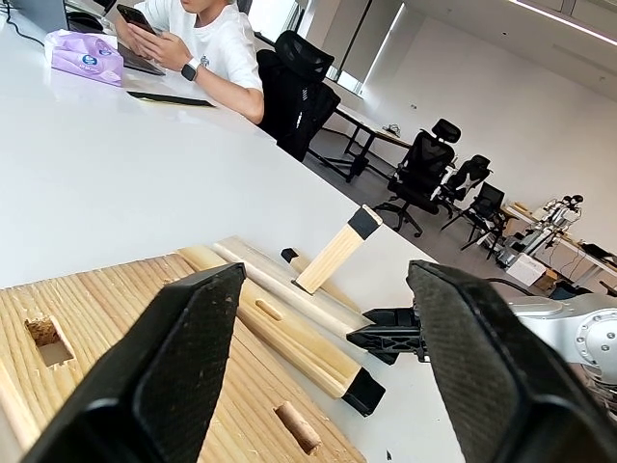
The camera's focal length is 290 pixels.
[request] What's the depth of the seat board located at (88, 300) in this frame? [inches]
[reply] I'd say 7.9 in.
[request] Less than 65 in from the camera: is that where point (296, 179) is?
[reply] Yes
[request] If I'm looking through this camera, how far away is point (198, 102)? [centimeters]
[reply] I'd say 78.0 cm.
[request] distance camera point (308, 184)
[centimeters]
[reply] I'd estimate 68.1 cm.
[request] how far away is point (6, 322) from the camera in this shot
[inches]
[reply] Maybe 6.5 in.
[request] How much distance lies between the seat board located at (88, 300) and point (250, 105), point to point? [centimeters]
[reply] It's about 82.3 cm.
